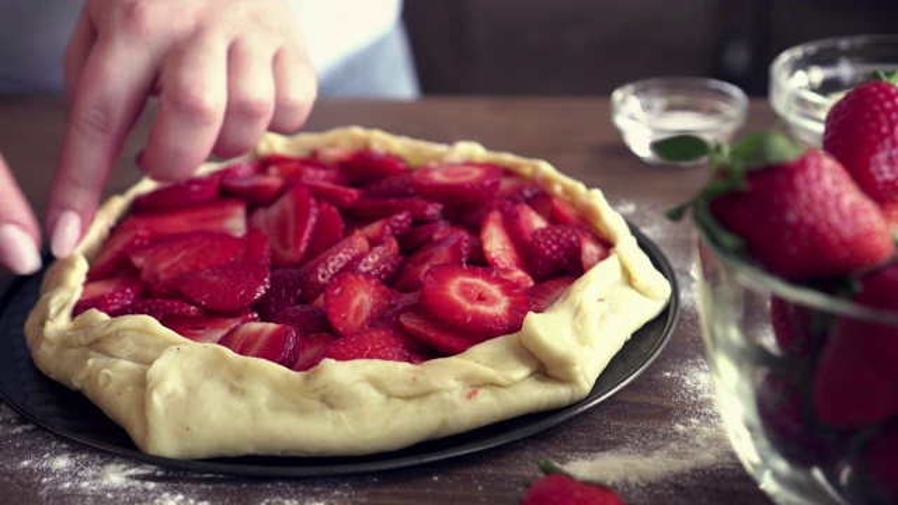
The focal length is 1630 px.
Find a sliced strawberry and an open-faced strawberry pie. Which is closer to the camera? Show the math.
Sliced strawberry: pixel (194, 219), depth ~ 69.3 cm
Open-faced strawberry pie: pixel (340, 296), depth ~ 60.8 cm
Compare the depths: 60.8 < 69.3
Answer: open-faced strawberry pie
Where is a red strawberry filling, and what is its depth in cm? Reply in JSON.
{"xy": [344, 258], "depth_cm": 64.1}
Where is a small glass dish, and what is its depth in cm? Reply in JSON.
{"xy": [677, 111], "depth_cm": 85.8}
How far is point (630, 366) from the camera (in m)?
0.610
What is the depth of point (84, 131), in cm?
65.9
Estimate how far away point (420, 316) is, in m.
0.601
